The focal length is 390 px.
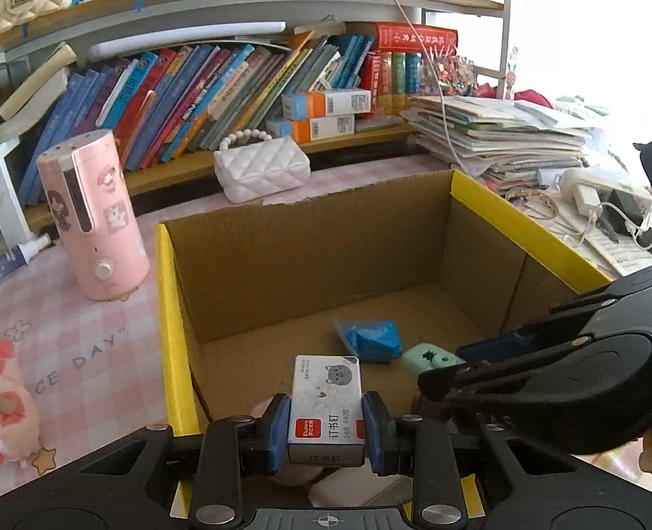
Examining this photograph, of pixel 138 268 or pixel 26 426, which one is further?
pixel 138 268

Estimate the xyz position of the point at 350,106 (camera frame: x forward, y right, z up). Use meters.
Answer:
(0.638, 0.042, 0.280)

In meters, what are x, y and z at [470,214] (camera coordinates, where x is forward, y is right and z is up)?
(0.299, 0.117, 0.043)

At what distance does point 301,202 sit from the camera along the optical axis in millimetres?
275

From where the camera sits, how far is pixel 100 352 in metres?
0.303

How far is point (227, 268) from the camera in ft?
0.915

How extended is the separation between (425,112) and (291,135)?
0.240 m

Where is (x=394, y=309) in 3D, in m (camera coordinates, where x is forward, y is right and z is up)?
(0.343, 0.061, -0.040)

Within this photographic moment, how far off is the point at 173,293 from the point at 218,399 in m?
0.106

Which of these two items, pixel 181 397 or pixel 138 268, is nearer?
pixel 181 397

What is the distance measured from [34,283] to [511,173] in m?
0.717

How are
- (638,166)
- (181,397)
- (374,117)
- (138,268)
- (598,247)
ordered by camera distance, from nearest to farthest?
(181,397) < (138,268) < (598,247) < (374,117) < (638,166)

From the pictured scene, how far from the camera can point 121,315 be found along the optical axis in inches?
13.54

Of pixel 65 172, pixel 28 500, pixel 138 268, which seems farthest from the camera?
pixel 138 268

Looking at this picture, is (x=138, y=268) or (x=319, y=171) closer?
(x=138, y=268)

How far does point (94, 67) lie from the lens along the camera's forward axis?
0.467m

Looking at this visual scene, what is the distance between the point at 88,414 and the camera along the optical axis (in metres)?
0.248

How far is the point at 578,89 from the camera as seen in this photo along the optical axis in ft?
4.161

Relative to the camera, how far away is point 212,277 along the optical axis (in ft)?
0.914

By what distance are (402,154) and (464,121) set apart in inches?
7.83

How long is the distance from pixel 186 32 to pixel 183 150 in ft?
0.694

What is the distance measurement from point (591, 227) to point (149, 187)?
25.77 inches

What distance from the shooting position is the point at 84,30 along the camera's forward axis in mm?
437
